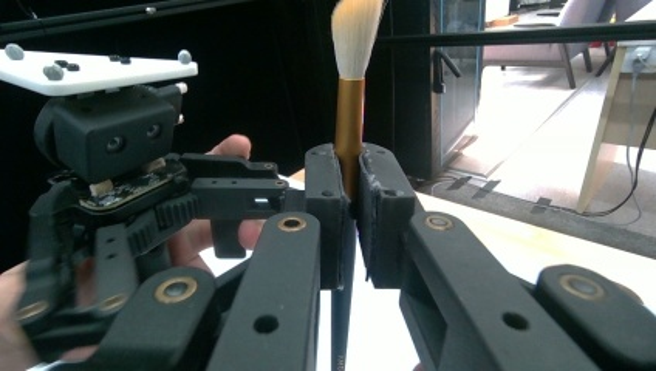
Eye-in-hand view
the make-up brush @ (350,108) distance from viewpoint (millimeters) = 95
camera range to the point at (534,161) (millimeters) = 1867
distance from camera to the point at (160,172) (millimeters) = 173
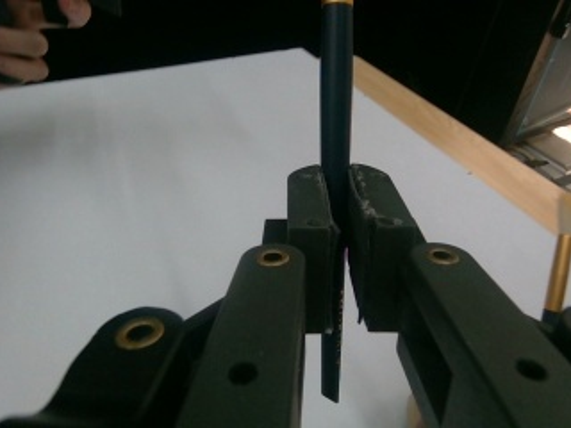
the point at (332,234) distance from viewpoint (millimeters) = 75
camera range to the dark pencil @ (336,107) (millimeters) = 89
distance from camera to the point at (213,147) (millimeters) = 432
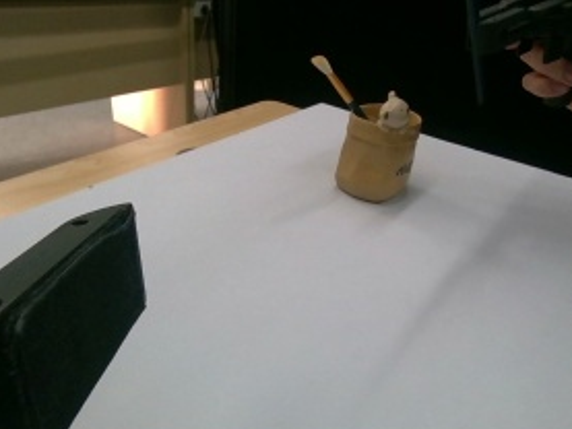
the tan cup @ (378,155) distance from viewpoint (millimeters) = 418
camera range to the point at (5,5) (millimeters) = 1348
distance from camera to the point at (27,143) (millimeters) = 2120
